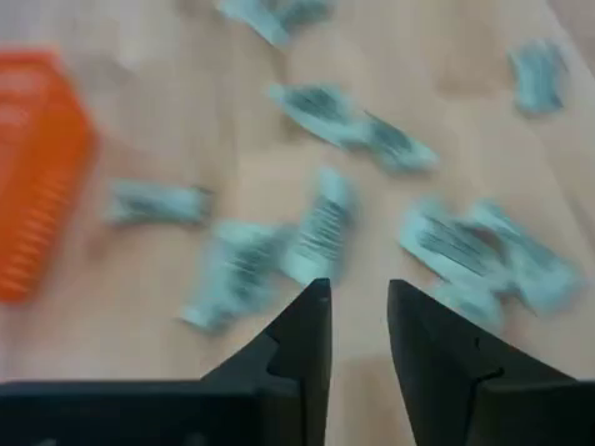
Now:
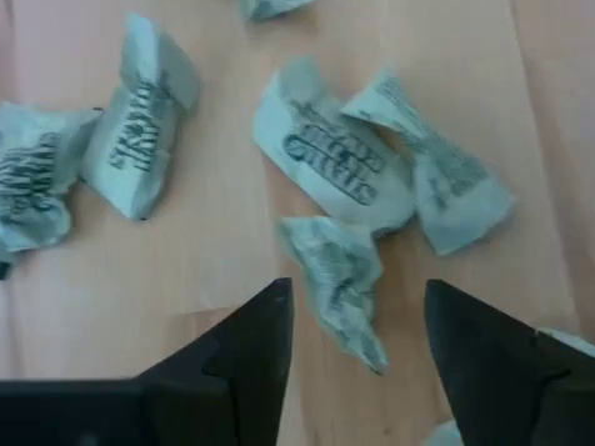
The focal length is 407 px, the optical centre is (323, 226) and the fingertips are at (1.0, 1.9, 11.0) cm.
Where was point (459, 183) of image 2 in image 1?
[544, 264]
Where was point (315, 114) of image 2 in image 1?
[440, 223]
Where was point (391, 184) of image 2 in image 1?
[496, 265]
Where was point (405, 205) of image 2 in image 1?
[507, 278]
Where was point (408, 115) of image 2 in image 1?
[506, 222]
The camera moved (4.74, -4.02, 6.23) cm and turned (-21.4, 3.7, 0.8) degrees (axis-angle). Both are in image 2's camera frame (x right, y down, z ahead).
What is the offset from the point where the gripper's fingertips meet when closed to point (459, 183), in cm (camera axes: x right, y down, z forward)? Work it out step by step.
Same point in image 1: (544, 264)
Lens distortion: small
Without the rotation = (544, 264) rotated by (21.4, -3.7, -0.8) degrees = (518, 107)
Disparity in y = 107 − 183 = -76 px
Pixels from centre = 107 − 226 = -119 px
Depth = (focal length × move down − pixels from centre × move ahead) / disparity = (407 × (-4.02) − (-119) × 6.23) / (-76) = (-1636.14 − (-741.37)) / (-76) = -894.77 / (-76) = 11.8 cm
Right of the camera = (x − centre x) × depth / focal length = (459 − 323) × 11.8 / 407 = 3.9 cm
Down from the camera = (y − centre y) × depth / focal length = (183 − 226) × 11.8 / 407 = -1.2 cm
From the fingertips = (right, down, depth) − fingertips = (3.9, -1.2, 11.8) − (1.0, 1.9, 11.0) = (2.9, -3.1, 0.8) cm
Between the fingers? no
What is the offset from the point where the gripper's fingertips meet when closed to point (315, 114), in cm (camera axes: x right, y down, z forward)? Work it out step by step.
Same point in image 1: (440, 223)
Lens distortion: small
Without the rotation = (440, 223) rotated by (21.4, -3.7, -0.8) degrees = (418, 63)
Disparity in x = 418 − 315 = 103 px
Pixels from centre = 418 − 323 = 95 px
Depth = (focal length × move right − pixels from centre × move ahead) / disparity = (407 × 4.74 − 95 × 6.23) / 103 = (1929.18 − 591.85) / 103 = 1337.33 / 103 = 13.0 cm
Right of the camera = (x − centre x) × depth / focal length = (315 − 323) × 13.0 / 407 = -0.3 cm
Down from the camera = (y − centre y) × depth / focal length = (114 − 226) × 13.0 / 407 = -3.6 cm
From the fingertips = (right, down, depth) − fingertips = (-0.3, -3.6, 13.0) − (1.0, 1.9, 11.0) = (-1.3, -5.5, 2.0) cm
Between the fingers? no
